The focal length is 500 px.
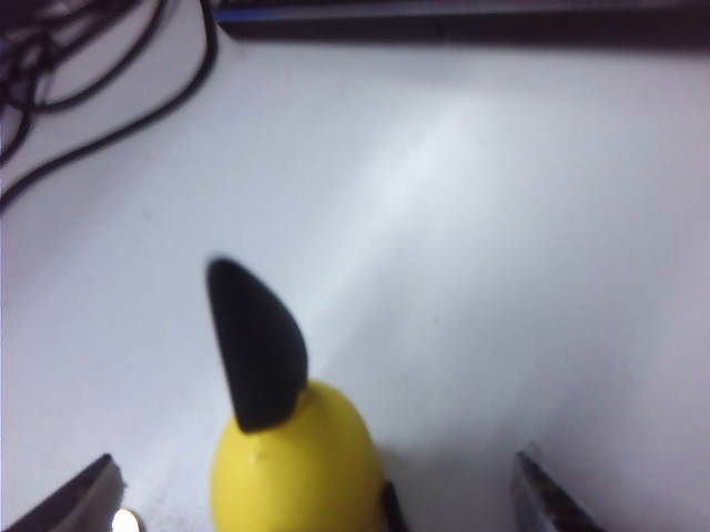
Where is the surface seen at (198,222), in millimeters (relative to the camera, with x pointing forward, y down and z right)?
(181, -15, -58)

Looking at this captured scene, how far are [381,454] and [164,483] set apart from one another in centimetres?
6.2

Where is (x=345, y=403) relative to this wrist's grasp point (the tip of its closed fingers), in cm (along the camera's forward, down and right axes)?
(-0.4, -1.2, 0.6)

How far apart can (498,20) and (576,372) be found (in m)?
0.107

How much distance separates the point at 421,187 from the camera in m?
0.153

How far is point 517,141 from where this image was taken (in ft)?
0.486

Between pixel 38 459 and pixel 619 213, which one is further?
pixel 38 459

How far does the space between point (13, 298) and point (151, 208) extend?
0.217 feet

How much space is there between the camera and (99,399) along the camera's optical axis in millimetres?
160

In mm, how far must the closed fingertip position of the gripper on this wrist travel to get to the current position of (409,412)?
35

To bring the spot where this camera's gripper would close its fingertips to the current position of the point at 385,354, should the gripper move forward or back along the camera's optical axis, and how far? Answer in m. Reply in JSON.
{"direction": "forward", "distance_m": 0.037}

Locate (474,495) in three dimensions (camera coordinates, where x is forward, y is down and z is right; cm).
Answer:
(11.0, 5.1, 2.5)

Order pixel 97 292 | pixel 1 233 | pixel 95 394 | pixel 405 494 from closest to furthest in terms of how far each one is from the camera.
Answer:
pixel 405 494 < pixel 95 394 < pixel 97 292 < pixel 1 233

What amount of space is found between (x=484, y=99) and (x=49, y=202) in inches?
7.33

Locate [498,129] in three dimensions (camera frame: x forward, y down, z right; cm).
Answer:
(15.3, -4.1, 4.1)

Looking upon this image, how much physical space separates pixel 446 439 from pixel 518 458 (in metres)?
0.017

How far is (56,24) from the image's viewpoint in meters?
0.287

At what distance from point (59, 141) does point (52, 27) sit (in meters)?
0.096

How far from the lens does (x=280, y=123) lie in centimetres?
19.0

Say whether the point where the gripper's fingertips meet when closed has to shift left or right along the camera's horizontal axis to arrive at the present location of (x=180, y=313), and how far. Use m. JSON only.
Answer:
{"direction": "left", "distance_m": 0.050}

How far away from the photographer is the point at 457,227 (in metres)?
0.142

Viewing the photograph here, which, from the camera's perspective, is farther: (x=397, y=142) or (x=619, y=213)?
(x=397, y=142)

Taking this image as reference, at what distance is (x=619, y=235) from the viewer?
0.125m

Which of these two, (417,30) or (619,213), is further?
(417,30)

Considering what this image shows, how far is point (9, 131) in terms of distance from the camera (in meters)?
0.259

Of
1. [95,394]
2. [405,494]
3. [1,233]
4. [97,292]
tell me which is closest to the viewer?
[405,494]

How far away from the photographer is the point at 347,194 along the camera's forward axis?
0.162m
